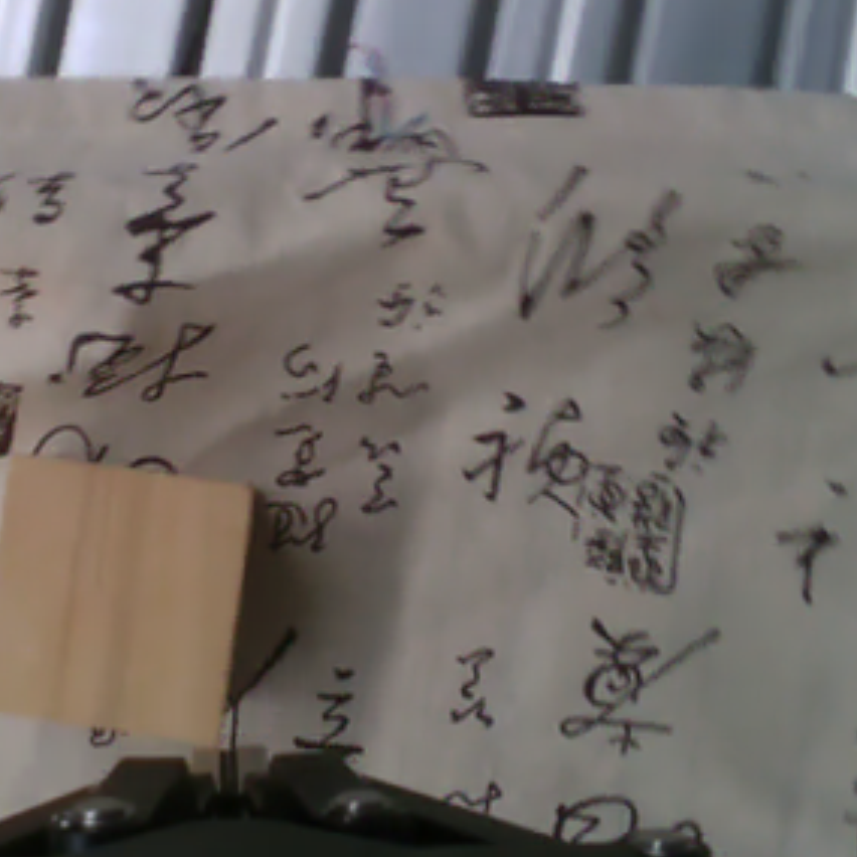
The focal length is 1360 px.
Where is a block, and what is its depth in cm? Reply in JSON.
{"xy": [119, 544], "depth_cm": 31.3}
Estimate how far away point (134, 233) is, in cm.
33.2
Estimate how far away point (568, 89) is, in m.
0.37
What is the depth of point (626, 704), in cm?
36.3
